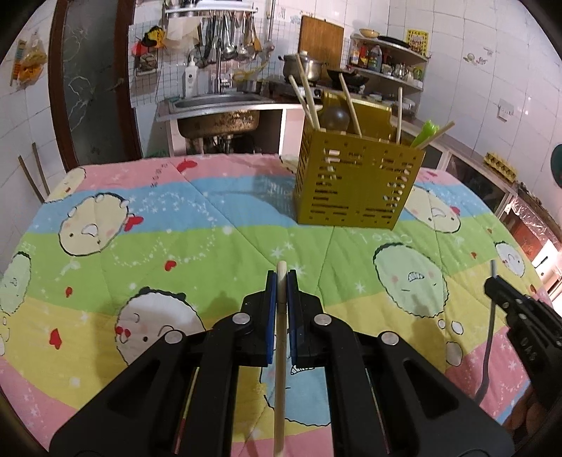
the green utensil at (x=426, y=133) depth estimate = 0.206 meters.
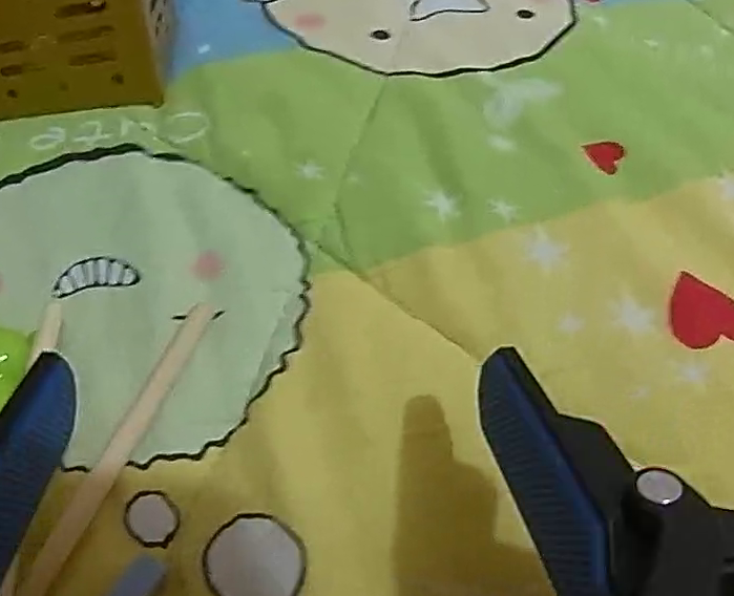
pixel (x=315, y=420) depth estimate = 0.149 meters.
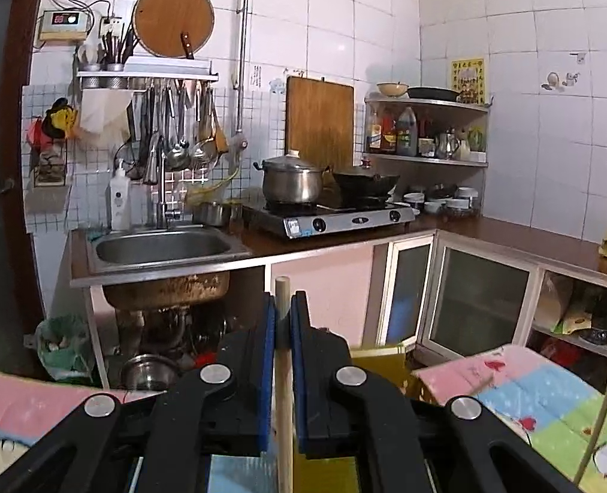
the rack at (x=147, y=75) depth estimate = 1.249 meters.
